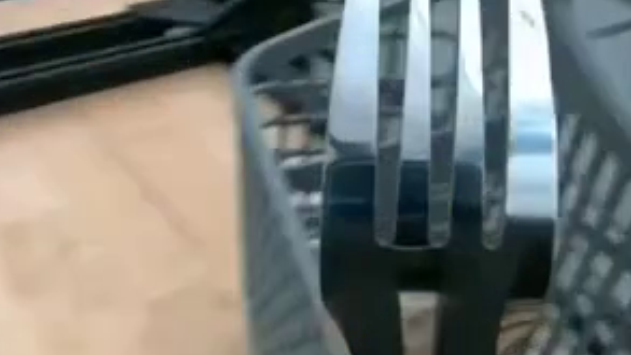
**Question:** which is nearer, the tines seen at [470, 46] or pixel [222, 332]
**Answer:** tines seen at [470, 46]

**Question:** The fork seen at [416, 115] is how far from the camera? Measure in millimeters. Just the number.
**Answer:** 88

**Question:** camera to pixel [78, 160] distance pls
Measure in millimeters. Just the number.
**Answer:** 435

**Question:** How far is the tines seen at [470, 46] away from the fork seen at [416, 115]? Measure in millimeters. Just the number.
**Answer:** 12

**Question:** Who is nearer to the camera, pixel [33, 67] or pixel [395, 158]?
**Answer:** pixel [395, 158]

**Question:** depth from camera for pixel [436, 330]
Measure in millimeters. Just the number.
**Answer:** 91

